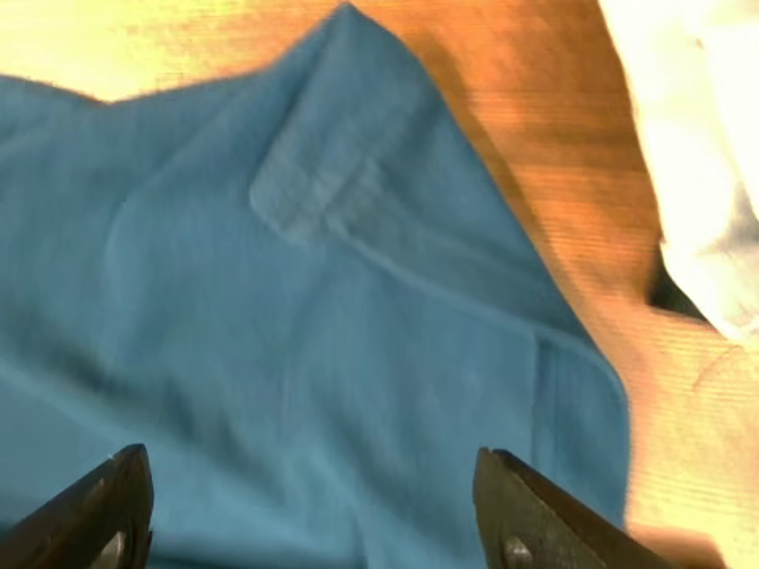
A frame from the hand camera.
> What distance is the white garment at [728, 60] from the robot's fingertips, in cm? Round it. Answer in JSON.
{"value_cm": 13}
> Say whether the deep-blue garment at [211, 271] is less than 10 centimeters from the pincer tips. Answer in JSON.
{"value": false}
